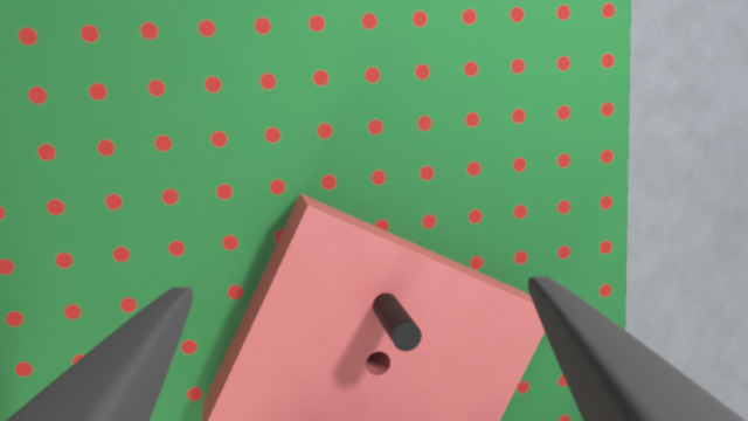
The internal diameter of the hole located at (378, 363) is 1.9 centimetres.
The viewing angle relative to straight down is 16°.
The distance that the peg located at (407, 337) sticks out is 6.2 centimetres.
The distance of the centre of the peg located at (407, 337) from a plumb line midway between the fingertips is 12.3 centimetres.
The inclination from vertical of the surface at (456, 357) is 90°.
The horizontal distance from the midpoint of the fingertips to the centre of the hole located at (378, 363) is 16.0 centimetres.
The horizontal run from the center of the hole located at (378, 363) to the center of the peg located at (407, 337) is 4.5 centimetres.
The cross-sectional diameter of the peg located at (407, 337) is 1.9 centimetres.
